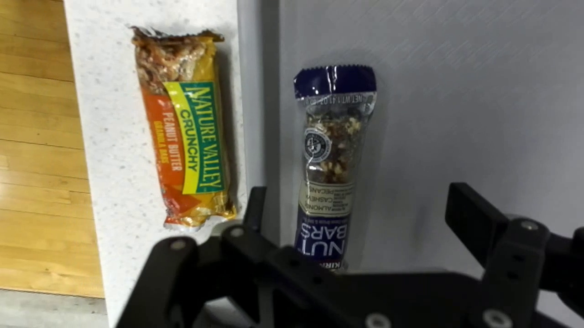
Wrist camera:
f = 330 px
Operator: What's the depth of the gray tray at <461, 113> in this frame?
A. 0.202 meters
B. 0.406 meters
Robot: A. 0.202 meters
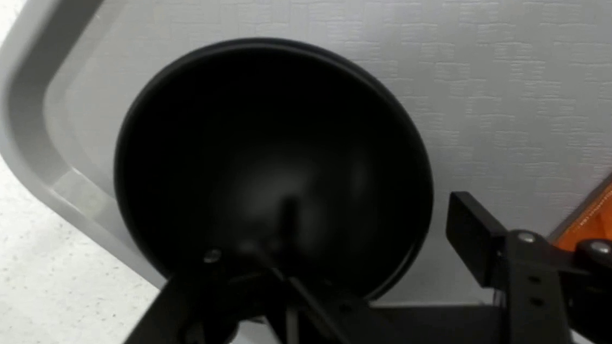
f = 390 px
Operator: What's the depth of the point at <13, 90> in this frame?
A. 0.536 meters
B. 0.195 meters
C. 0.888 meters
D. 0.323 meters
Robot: B. 0.195 meters
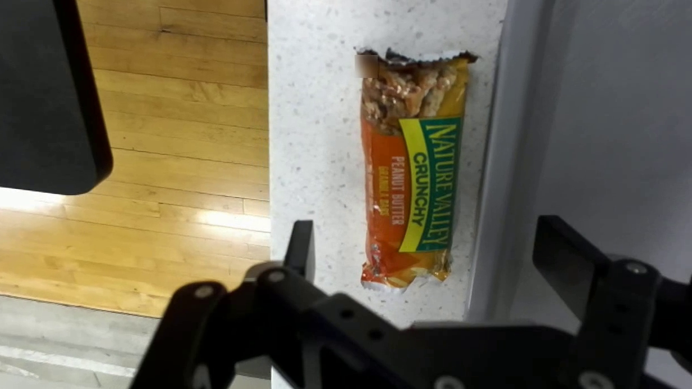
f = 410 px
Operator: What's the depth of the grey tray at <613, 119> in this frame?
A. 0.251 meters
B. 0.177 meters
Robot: B. 0.177 meters
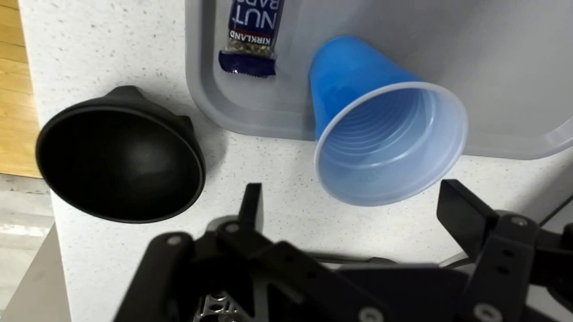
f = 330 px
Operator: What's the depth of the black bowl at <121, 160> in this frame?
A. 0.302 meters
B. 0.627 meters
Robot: A. 0.302 meters
